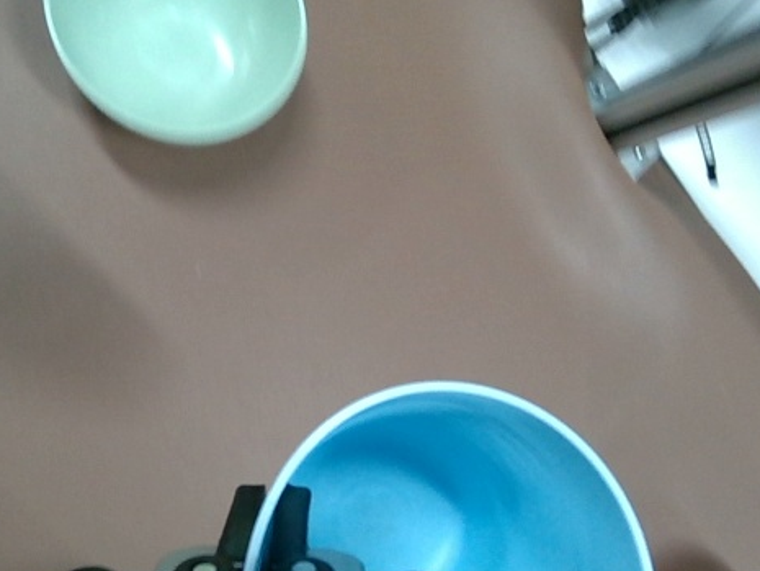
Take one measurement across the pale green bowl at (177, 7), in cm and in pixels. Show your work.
Physical size ≈ 13.1 cm
Opposite edges: (49, 26), (306, 26)
Size in the image = 306 - 49 = 257 px
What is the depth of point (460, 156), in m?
0.431
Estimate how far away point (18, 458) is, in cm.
34.3
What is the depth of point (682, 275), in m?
0.487
